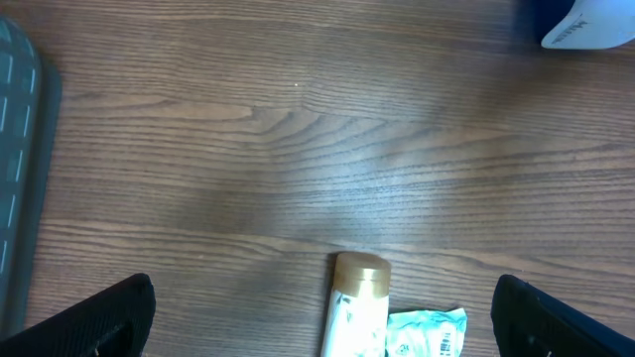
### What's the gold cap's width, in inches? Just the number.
1.8

